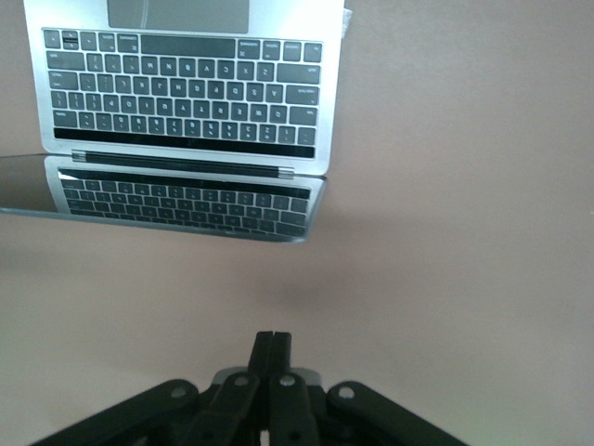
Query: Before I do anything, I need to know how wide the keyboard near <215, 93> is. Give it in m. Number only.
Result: 0.100
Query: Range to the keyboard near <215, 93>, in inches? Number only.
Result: 13.4
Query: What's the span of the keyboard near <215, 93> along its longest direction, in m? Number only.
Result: 0.271
